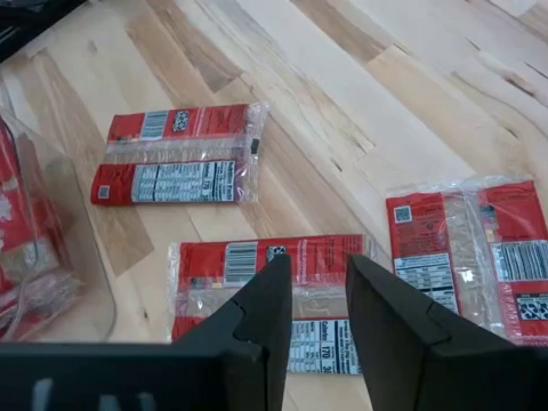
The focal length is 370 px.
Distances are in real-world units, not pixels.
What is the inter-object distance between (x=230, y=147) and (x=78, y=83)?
25.4cm

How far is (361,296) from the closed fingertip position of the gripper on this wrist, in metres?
0.022

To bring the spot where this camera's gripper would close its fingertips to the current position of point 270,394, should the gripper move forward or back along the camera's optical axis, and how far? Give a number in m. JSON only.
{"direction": "back", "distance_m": 0.040}

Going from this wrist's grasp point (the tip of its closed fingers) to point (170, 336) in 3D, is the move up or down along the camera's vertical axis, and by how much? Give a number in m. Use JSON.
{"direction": "down", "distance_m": 0.089}

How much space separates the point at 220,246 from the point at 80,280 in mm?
147

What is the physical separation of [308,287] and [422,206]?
0.109 meters

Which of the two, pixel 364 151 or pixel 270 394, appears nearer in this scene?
pixel 270 394

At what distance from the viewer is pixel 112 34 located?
1.583 ft

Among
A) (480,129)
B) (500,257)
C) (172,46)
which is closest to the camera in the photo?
(500,257)

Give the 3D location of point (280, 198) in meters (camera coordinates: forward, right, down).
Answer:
(0.326, 0.006, -0.006)

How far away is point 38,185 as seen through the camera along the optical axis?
0.361 metres

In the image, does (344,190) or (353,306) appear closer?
(353,306)

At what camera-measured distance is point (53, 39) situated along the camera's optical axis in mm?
517

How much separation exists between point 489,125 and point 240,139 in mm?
217

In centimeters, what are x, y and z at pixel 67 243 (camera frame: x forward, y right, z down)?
(37.6, -20.8, 3.9)

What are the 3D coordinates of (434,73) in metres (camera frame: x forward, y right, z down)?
(0.326, 0.145, -0.119)

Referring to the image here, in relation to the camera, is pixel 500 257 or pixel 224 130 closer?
pixel 500 257

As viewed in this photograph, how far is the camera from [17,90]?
49.8 cm

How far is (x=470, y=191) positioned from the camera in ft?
0.911

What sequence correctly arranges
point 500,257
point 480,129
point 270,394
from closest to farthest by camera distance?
1. point 270,394
2. point 500,257
3. point 480,129

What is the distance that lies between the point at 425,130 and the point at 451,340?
0.284 meters

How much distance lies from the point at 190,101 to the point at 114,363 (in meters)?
0.395

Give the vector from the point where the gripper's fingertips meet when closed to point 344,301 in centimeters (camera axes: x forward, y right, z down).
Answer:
(16.3, 3.8, 5.3)

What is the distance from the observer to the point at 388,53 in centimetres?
34.8

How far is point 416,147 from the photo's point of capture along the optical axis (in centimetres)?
30.7

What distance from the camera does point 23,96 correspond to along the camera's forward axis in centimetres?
49.1

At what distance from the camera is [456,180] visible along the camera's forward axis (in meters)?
0.288
